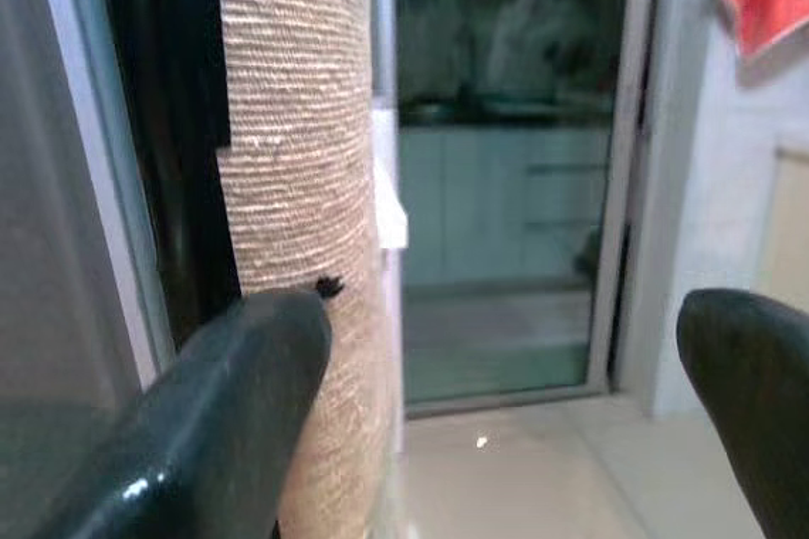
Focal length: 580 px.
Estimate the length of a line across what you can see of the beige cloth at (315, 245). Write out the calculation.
True size: about 2.7 cm
Opposite edges: (234, 250), (374, 242)
Apparent size = sqrt((374 - 234)^2 + (250 - 242)^2) = 140 px
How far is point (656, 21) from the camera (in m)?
1.233
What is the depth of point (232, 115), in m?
0.097
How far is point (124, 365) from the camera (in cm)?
10.9
